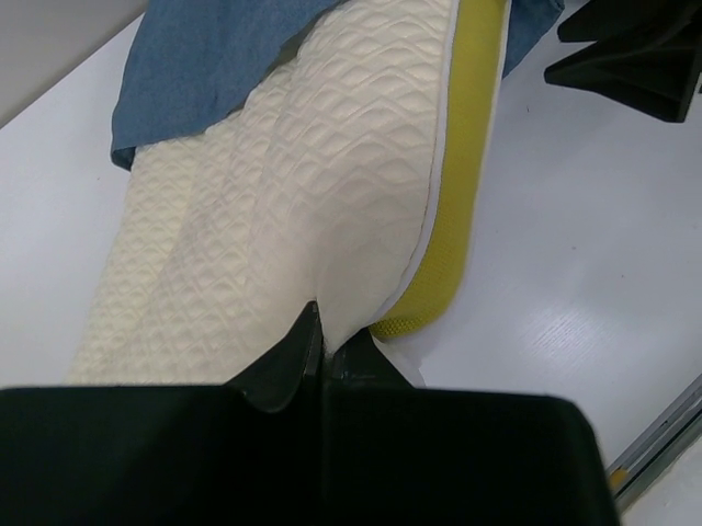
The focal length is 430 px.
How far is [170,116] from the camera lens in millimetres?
386

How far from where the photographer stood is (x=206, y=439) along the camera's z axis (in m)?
0.038

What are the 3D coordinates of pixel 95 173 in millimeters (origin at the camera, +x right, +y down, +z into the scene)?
(-265, -97, 444)

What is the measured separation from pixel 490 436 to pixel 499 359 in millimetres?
456

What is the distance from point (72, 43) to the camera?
435 millimetres

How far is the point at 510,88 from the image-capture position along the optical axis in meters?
0.468

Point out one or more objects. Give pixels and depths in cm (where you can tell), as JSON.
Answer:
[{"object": "pillow", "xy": [306, 186]}, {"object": "pillowcase", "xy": [208, 55], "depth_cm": 38.3}]

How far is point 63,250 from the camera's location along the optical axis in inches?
17.24

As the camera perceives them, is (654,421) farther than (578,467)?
Yes

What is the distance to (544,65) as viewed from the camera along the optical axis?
47.2 cm

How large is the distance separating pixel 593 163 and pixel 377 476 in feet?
1.737

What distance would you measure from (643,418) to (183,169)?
0.536 meters

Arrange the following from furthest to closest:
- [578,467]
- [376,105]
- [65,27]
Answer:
[65,27] → [376,105] → [578,467]

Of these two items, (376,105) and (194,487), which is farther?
(376,105)

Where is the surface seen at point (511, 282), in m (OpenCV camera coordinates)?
(0.171, 0.016, 0.458)

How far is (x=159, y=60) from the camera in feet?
1.256

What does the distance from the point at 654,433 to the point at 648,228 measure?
0.222m

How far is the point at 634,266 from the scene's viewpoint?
0.467 metres
